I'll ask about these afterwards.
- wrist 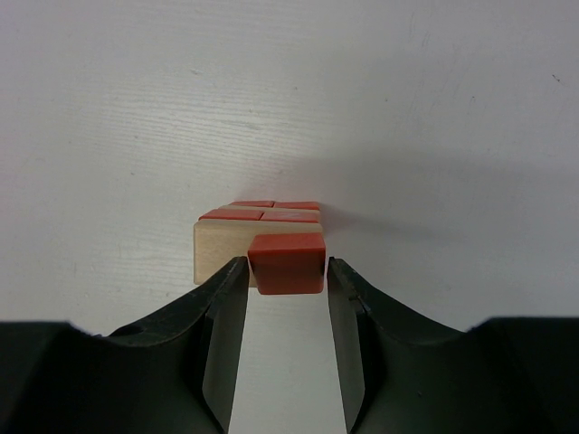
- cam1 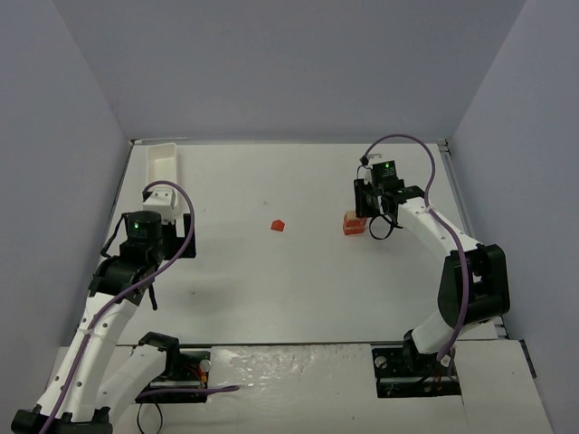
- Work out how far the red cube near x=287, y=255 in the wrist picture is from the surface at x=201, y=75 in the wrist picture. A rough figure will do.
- 16 centimetres.
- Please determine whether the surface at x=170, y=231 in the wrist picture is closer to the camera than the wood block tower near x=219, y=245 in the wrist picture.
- No.
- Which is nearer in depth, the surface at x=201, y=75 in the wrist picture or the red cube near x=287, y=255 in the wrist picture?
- The red cube near x=287, y=255 in the wrist picture.
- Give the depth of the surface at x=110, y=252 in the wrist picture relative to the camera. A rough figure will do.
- 26 centimetres.
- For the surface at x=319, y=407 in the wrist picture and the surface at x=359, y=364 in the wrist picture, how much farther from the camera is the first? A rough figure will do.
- 19 centimetres.
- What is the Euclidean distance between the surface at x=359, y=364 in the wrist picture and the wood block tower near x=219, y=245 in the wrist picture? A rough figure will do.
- 10 centimetres.
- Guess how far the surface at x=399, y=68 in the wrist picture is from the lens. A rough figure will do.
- 23 centimetres.
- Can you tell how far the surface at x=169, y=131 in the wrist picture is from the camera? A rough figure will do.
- 24 centimetres.
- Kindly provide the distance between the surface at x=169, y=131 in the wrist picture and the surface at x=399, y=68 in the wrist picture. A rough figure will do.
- 16 centimetres.
